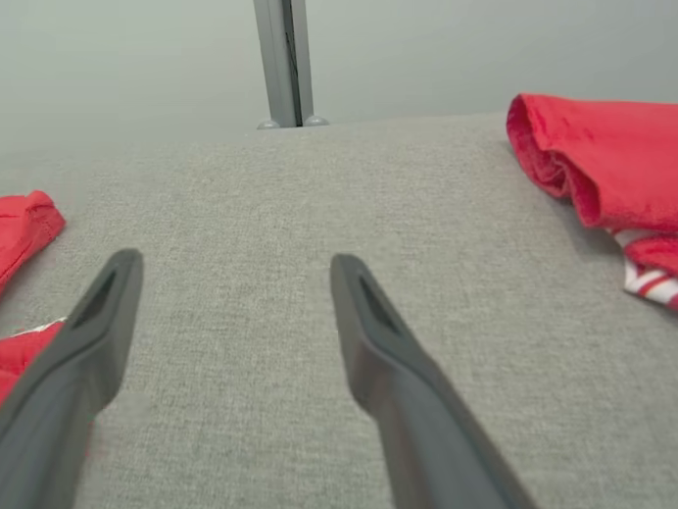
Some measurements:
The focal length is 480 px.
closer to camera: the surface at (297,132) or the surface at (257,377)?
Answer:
surface at (257,377)
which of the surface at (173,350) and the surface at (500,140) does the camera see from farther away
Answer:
surface at (500,140)
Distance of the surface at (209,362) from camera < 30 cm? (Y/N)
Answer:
Y.
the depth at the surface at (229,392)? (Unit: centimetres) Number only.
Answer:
18.9
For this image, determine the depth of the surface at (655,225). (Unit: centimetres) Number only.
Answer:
23.1
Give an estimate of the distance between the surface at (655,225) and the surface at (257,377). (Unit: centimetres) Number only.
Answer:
18.2
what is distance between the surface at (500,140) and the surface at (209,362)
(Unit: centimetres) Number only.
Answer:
25.7
